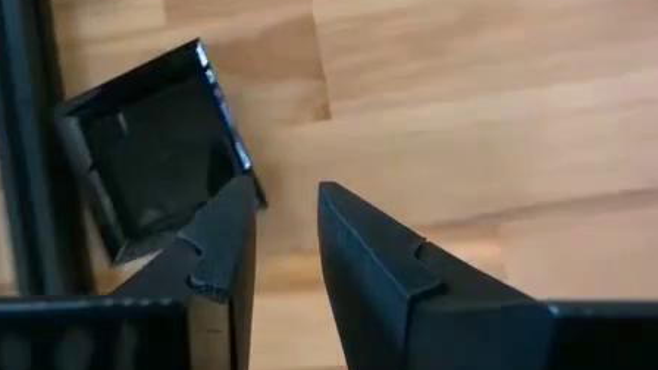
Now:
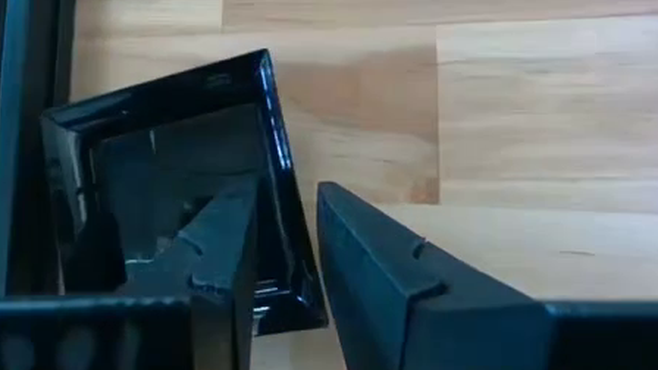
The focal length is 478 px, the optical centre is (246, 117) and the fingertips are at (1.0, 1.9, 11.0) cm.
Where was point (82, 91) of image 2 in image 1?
[73, 88]
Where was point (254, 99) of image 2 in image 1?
[198, 73]
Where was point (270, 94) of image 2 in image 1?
[208, 70]
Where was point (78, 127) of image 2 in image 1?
[77, 113]
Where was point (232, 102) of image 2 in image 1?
[183, 77]
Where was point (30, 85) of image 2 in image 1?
[38, 91]
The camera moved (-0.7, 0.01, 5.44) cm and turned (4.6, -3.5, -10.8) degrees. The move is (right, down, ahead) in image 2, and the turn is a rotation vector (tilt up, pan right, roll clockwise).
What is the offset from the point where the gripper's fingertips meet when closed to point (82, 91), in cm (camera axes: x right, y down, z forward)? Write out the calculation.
Match in image 1: (73, 88)
Lens distortion: small
Without the rotation = (73, 88) rotated by (-4.6, 3.5, 10.8) degrees = (111, 98)
Shift in x = 111 - 82 = 29 px
Pixels from centre = 111 - 246 = -135 px
Depth = (focal length · move right - pixels from centre · move ahead) / shift = (478 · (-0.7) - (-135) · 5.44) / 29 = (-334.6 - (-734.4)) / 29 = 399.8 / 29 = 13.8 cm
Right of the camera = (x - centre x) · depth / focal length = (82 - 246) · 13.8 / 478 = -4.7 cm
Down from the camera = (y - centre y) · depth / focal length = (91 - 117) · 13.8 / 478 = -0.8 cm
Offset = (right, down, depth) - fingertips = (-4.7, -0.8, 13.8) - (1.0, 1.9, 11.0) = (-5.7, -2.7, 2.8) cm
Between the fingers? no
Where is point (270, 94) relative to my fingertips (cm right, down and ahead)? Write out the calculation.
Match in image 1: (208, 70)
Lens distortion: small
Without the rotation = (208, 70) rotated by (-4.6, 3.5, 10.8) degrees = (243, 105)
Shift in x = 243 - 270 = -27 px
Pixels from centre = 243 - 246 = -3 px
Depth = (focal length · move right - pixels from centre · move ahead) / shift = (478 · (-0.7) - (-3) · 5.44) / (-27) = (-334.6 - (-16.32)) / (-27) = -318.28 / (-27) = 11.8 cm
Right of the camera = (x - centre x) · depth / focal length = (270 - 246) · 11.8 / 478 = 0.6 cm
Down from the camera = (y - centre y) · depth / focal length = (94 - 117) · 11.8 / 478 = -0.6 cm
Offset = (right, down, depth) - fingertips = (0.6, -0.6, 11.8) - (1.0, 1.9, 11.0) = (-0.4, -2.5, 0.8) cm
Between the fingers? no
